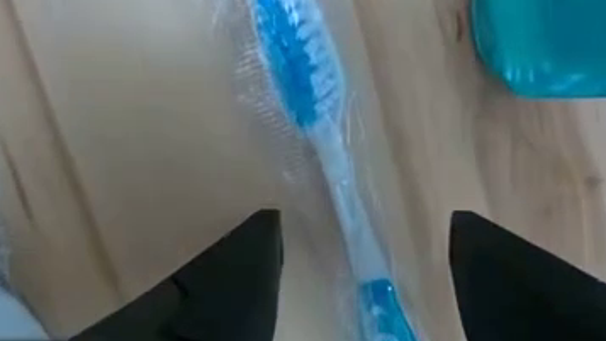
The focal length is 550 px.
Prompt: How far away from the viewer does the point at (586, 12) sit?
Response: The depth is 92 mm.

Prompt: the blue toothbrush at pixel (331, 153) or the point at (491, 250) nearer to camera
Response: The point at (491, 250) is closer to the camera.

Prompt: Between the point at (343, 136) and the blue toothbrush at pixel (331, 153), how far is it?
Response: About 4 mm, straight-line.

Prompt: Taking 40 mm as the threshold, is the point at (26, 314) beyond it from the camera?
Response: Yes.

